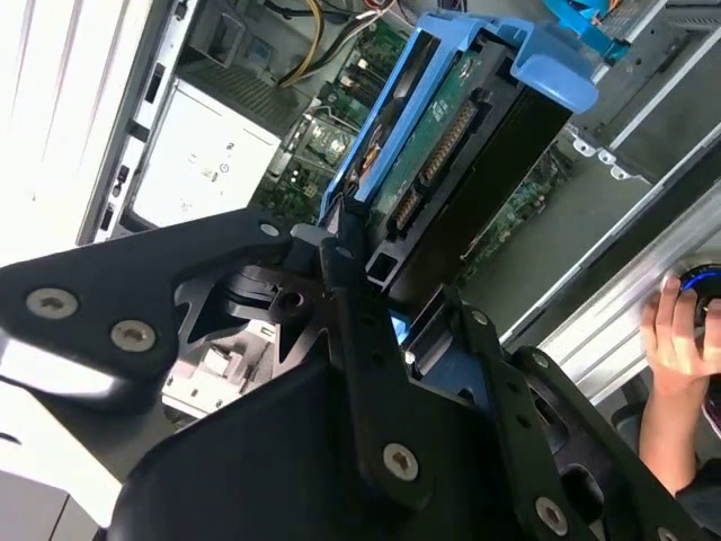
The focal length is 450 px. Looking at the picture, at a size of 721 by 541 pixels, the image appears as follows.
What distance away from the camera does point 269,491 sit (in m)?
0.060

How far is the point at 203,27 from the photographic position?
276 millimetres

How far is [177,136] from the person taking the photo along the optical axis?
0.312 metres

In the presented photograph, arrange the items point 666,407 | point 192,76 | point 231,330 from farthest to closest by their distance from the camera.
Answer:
1. point 666,407
2. point 192,76
3. point 231,330

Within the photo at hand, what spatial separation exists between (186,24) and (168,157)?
3.60 inches

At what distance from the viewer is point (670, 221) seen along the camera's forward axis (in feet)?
1.004

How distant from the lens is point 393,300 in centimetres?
14.4

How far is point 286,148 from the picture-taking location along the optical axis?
43.4 centimetres

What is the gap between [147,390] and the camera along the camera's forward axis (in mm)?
65

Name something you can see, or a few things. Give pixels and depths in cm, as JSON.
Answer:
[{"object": "disk", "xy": [452, 145], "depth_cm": 12.1}]

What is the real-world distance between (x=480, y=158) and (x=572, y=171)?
0.372 meters

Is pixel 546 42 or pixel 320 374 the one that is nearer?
pixel 320 374

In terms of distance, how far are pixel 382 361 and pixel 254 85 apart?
0.348 meters

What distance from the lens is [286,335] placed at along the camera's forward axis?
10.8 cm

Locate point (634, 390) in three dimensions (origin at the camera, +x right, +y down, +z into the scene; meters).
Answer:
(0.442, 0.195, 0.708)

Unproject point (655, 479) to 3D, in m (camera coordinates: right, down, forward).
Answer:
(0.061, 0.043, 0.091)

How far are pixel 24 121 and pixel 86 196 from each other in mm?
244

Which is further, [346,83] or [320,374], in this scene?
[346,83]
